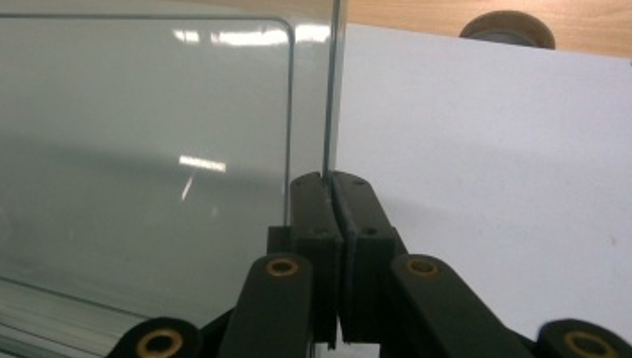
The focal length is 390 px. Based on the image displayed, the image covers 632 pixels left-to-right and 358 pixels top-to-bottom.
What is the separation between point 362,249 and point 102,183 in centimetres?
17.4

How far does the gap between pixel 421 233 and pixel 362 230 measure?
4.04 inches

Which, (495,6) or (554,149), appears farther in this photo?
(495,6)

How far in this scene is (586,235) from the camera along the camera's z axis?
6.55 inches

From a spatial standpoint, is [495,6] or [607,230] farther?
[495,6]

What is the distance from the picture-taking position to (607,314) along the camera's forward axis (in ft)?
0.509

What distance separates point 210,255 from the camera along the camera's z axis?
0.186 metres

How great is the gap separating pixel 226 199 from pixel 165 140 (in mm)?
47

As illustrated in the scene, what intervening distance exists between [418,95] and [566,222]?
0.286 ft

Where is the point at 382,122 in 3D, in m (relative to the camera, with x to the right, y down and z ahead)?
(0.033, -0.028, 0.199)

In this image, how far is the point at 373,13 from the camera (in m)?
0.251

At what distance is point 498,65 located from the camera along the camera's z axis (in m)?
0.200

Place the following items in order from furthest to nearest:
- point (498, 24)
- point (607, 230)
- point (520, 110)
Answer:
point (498, 24) → point (520, 110) → point (607, 230)

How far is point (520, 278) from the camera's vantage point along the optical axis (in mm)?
164

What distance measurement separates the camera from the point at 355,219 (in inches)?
3.39

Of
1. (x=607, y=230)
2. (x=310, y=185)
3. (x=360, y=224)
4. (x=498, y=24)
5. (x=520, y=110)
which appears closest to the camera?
(x=360, y=224)

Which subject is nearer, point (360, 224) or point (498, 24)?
point (360, 224)

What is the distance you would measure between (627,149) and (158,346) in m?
0.202

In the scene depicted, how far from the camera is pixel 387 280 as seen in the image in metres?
0.073

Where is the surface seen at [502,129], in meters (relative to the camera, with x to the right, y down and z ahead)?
(0.087, -0.023, 0.188)

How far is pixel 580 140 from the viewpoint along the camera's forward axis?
18.1 cm

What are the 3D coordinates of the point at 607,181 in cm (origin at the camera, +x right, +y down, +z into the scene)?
(12.4, 0.1, 17.3)

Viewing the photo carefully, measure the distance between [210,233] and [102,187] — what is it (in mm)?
67
